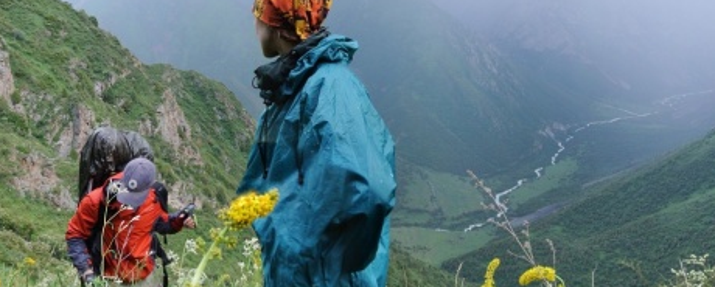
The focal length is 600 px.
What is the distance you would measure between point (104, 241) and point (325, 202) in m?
2.58

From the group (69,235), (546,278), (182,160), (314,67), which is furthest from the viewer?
(182,160)

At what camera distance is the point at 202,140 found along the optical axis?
54.0 m

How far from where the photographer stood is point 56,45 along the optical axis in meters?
36.4

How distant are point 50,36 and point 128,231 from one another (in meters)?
40.0

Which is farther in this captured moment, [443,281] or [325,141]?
[443,281]

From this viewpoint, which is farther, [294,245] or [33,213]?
[33,213]

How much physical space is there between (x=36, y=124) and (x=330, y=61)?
29027 mm

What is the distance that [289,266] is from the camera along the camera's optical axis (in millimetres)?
1794

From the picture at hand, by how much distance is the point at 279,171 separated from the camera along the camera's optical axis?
212 cm

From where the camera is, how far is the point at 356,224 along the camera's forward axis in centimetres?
176

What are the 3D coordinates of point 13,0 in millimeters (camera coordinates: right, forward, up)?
(-23608, 38090, 9789)

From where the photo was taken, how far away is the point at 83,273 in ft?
11.4

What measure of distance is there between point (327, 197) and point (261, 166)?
27.1 inches

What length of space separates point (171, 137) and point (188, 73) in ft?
104

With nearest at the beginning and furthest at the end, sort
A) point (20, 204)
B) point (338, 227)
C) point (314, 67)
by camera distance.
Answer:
1. point (338, 227)
2. point (314, 67)
3. point (20, 204)

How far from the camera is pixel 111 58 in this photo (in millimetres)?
42695

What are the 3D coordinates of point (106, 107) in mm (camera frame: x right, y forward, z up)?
(-15532, 35316, 2184)

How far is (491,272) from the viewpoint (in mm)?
3334

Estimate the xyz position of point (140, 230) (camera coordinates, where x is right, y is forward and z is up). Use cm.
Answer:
(-144, 386, -58)

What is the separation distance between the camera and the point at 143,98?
139ft

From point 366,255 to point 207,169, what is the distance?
1766 inches

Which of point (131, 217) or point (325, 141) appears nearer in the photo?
point (325, 141)
